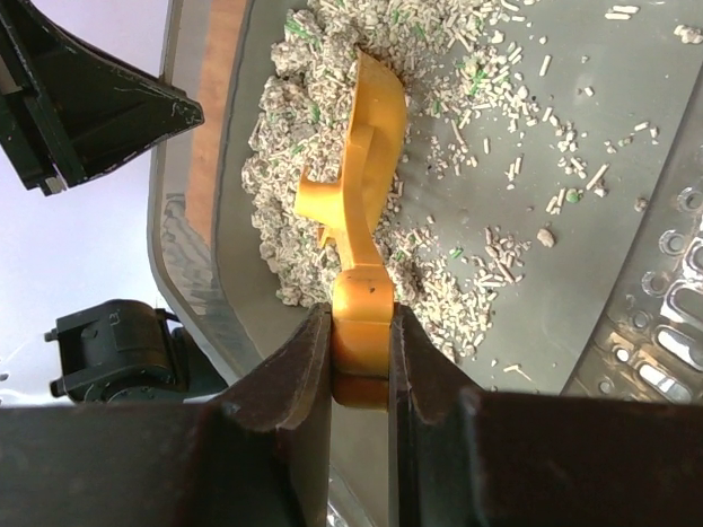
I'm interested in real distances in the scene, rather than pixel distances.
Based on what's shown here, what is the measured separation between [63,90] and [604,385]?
273 mm

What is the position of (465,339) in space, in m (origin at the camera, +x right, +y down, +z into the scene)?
(0.056, 0.037, 0.239)

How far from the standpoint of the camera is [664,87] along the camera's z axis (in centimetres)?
16.4

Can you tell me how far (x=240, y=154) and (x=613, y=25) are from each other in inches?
9.34

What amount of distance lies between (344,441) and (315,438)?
0.643 feet

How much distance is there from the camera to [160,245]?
305 millimetres

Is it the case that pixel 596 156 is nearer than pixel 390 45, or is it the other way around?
pixel 596 156

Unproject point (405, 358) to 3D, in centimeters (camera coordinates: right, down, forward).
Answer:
(1.1, 1.9, 10.0)

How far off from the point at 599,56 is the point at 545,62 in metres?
0.023

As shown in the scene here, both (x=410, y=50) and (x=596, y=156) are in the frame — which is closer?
(x=596, y=156)

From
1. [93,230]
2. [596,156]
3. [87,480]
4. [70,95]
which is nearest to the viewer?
[87,480]

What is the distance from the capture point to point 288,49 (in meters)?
0.335

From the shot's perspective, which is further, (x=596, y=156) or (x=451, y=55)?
(x=451, y=55)

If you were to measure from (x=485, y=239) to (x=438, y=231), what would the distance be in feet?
0.100

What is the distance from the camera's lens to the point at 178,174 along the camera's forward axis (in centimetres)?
30.5

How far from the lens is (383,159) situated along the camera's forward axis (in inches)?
9.12

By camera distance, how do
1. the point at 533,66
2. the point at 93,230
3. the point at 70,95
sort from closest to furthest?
the point at 533,66
the point at 70,95
the point at 93,230

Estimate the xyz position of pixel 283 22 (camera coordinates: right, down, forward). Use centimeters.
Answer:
(-4.8, -17.1, 34.1)

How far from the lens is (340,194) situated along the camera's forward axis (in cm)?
20.7

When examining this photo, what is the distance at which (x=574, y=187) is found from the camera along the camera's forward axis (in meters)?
0.192

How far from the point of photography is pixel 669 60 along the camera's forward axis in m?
0.162

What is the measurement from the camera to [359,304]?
0.126m

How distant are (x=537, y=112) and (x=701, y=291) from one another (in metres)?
0.095
